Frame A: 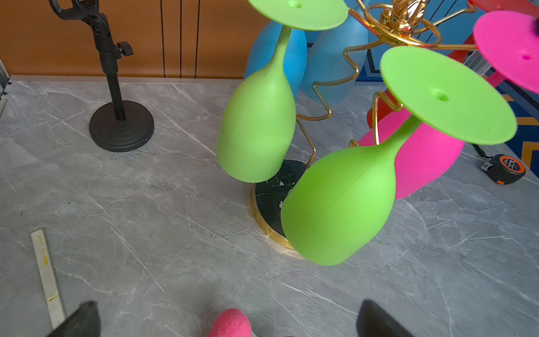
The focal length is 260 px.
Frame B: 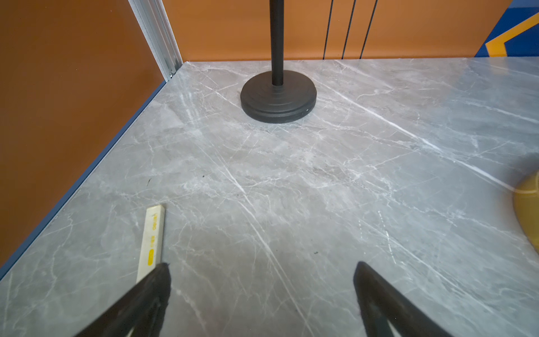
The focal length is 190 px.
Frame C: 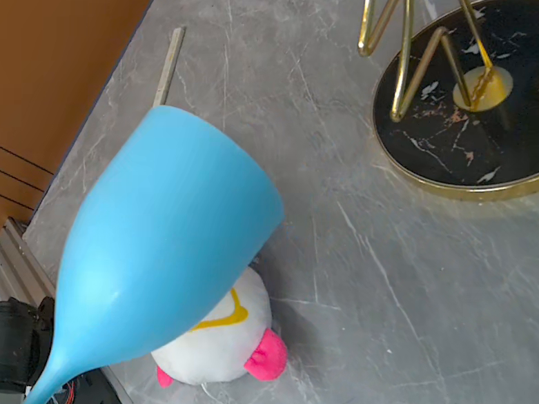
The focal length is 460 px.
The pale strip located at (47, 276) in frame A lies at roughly 0.295 metres from the camera.
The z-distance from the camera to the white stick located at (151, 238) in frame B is 0.161 metres.
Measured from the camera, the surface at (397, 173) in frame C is 0.448 metres away.
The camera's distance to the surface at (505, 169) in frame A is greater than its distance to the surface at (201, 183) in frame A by 0.185 metres.
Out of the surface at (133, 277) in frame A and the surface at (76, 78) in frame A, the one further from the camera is the surface at (76, 78) in frame A.
